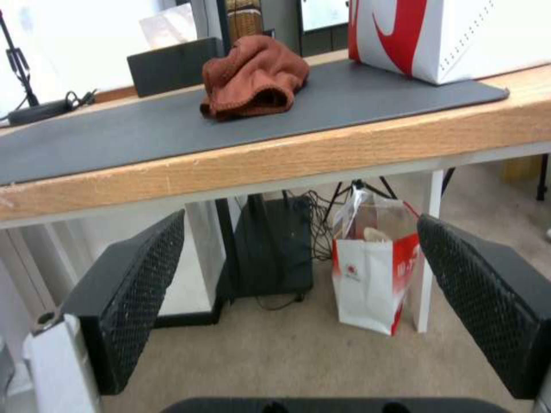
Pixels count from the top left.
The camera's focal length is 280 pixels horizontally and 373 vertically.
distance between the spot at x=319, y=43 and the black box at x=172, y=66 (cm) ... 201.3
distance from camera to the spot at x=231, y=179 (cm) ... 22.1
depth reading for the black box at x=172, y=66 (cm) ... 70.4
